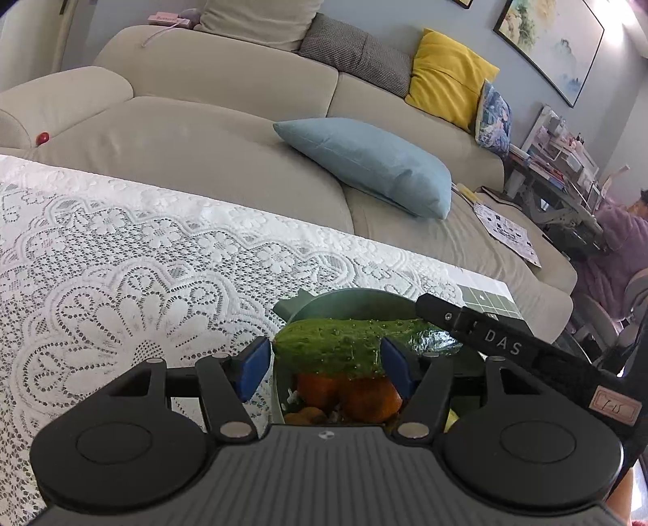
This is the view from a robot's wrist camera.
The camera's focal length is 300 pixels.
Does the spot at [217, 337] fall at a range of less than 20 centimetres from the camera?
=> No.
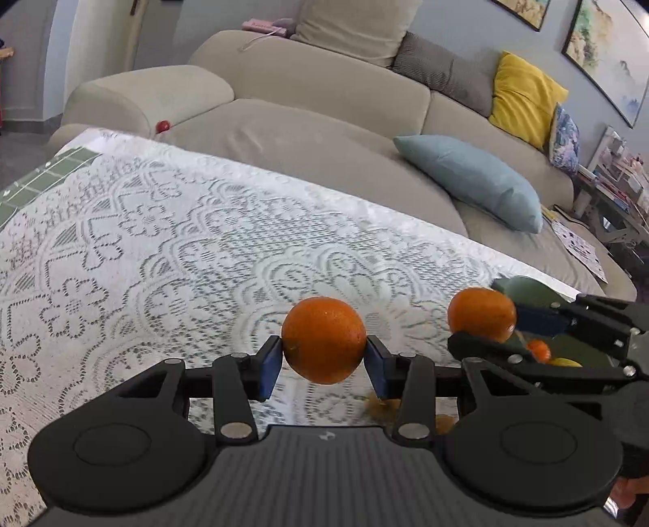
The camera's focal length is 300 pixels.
Does the spot at [175, 43] fall at a range of less than 77 centimetres from the camera?
=> No.
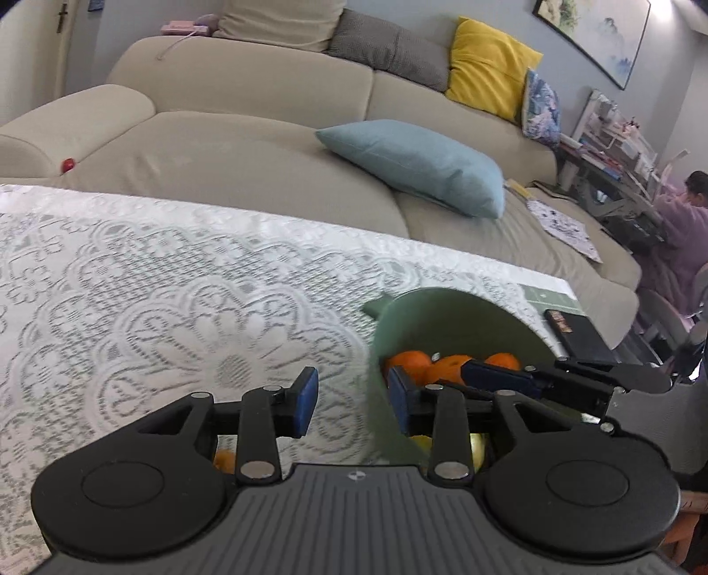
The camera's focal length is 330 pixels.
Does the spot at [180, 197] fall at a range of less than 25 centimetres from the camera?
=> No.
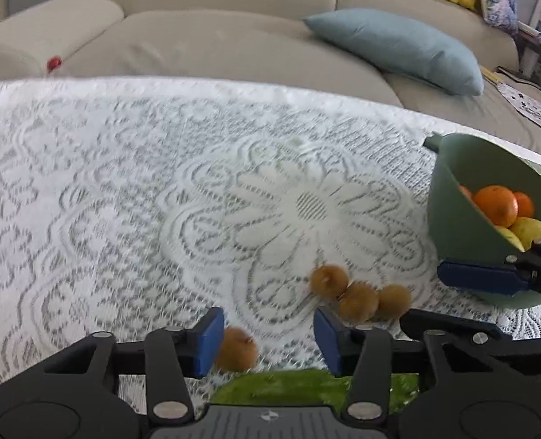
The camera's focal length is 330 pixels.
Does the spot at [99, 216] fall at a range of less than 60 centimetres from the camera?
=> Yes.
